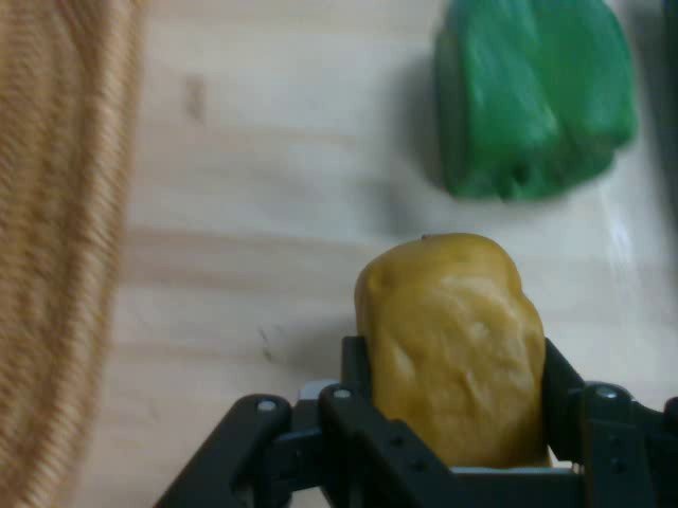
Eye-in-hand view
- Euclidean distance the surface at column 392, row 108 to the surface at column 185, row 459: 16.7 cm
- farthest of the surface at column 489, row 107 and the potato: The surface at column 489, row 107
